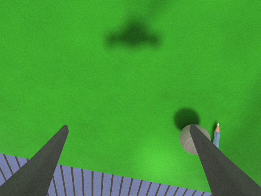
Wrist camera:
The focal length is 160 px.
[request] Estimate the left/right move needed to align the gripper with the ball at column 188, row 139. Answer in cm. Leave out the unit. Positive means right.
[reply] +8.7
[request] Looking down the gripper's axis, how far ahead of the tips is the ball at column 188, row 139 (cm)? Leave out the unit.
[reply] 7.5
